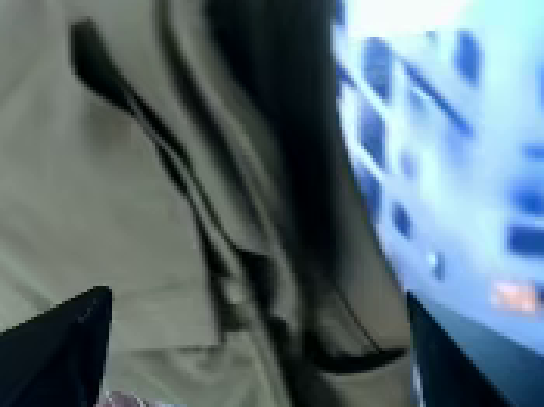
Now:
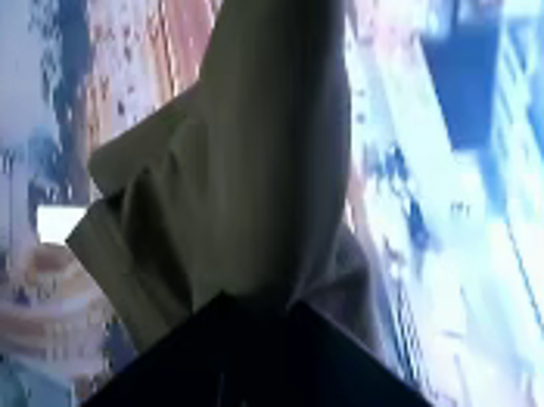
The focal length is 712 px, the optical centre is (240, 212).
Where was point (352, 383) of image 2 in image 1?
on the gripper
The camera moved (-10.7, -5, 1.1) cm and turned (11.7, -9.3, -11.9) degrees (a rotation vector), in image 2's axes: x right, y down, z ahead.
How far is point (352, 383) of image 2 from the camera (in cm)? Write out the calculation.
In image 1: it moves with the camera, so can't triangulate
Depth ≈ 11.3 cm
